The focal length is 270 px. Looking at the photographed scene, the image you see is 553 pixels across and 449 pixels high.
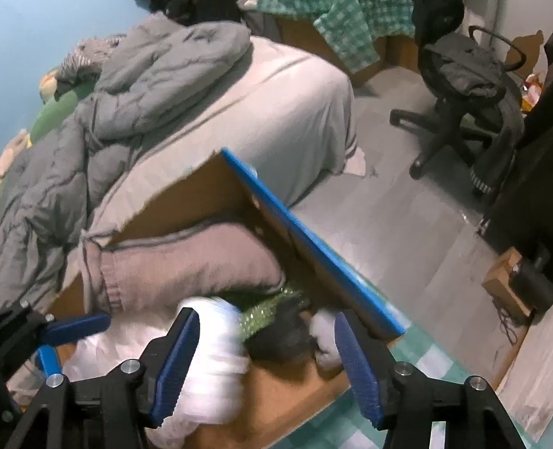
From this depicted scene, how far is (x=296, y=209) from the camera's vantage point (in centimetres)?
112.4

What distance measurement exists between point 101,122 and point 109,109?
4.9 centimetres

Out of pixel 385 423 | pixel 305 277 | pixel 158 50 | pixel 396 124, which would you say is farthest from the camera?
pixel 396 124

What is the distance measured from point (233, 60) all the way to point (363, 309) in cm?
91.6

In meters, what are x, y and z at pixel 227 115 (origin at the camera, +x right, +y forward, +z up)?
(-0.152, 0.807, 0.348)

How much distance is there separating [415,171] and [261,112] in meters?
0.722

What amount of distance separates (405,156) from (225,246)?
1.178 metres

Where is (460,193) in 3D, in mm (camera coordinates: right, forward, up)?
(833, 1027, 159)

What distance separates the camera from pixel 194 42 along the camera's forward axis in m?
0.775

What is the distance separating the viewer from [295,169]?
3.241 feet

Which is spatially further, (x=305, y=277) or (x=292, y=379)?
(x=305, y=277)

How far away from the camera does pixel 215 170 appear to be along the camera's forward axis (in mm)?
262

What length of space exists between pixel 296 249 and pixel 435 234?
0.944 meters

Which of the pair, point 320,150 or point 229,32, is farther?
point 320,150

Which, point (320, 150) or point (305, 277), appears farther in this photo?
point (320, 150)

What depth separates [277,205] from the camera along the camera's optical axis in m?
0.211

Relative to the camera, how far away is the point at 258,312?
259 millimetres

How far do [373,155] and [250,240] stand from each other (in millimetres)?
1089

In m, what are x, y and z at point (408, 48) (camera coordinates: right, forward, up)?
(0.848, 1.323, 1.147)

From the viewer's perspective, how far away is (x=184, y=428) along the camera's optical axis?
0.169 m

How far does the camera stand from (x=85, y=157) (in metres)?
0.716

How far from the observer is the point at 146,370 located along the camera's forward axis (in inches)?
2.74

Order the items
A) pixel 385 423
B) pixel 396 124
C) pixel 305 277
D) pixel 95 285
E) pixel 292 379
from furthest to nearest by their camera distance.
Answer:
pixel 396 124, pixel 305 277, pixel 292 379, pixel 95 285, pixel 385 423
